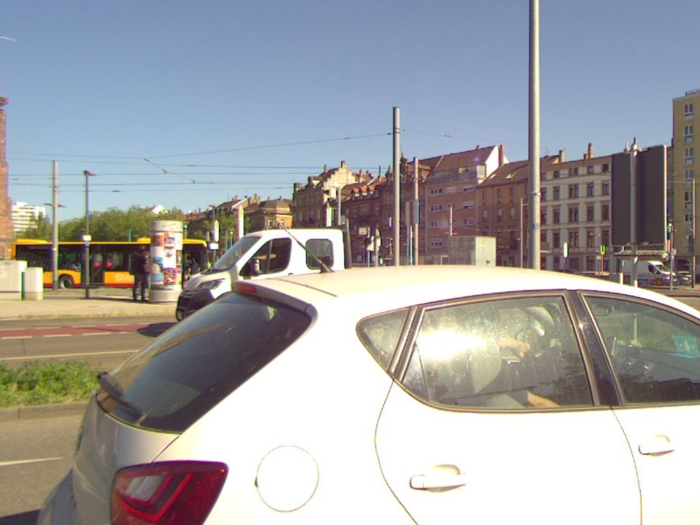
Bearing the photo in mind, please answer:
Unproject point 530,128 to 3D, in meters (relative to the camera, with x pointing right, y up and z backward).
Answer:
(2.80, 2.00, -10.06)

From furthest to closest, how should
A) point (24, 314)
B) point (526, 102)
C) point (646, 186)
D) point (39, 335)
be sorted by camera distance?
point (24, 314), point (39, 335), point (646, 186), point (526, 102)

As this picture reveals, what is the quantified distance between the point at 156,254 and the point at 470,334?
2268 cm

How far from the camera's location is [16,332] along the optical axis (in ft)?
46.6

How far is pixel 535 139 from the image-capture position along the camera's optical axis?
10.1 metres

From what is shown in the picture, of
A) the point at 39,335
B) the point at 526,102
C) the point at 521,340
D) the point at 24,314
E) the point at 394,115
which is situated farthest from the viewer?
the point at 394,115

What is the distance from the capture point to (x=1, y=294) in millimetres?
26493

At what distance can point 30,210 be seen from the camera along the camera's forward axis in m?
77.3

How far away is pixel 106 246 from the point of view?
44.3 metres

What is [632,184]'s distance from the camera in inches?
437

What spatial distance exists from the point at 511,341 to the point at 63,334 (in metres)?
11.9

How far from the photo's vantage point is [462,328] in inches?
120

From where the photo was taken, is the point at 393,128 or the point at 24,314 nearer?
the point at 24,314

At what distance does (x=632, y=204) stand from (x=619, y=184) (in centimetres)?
48

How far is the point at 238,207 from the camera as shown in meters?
25.9

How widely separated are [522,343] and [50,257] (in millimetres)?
41014

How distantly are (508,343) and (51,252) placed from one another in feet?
134

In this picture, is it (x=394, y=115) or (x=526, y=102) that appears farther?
(x=394, y=115)

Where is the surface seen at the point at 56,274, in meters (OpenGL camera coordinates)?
(-16.93, -0.70, -42.82)

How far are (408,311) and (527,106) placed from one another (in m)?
8.77

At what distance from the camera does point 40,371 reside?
800 cm

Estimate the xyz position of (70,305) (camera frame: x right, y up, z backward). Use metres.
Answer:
(-8.14, -1.21, -21.54)

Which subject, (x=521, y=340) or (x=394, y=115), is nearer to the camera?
(x=521, y=340)
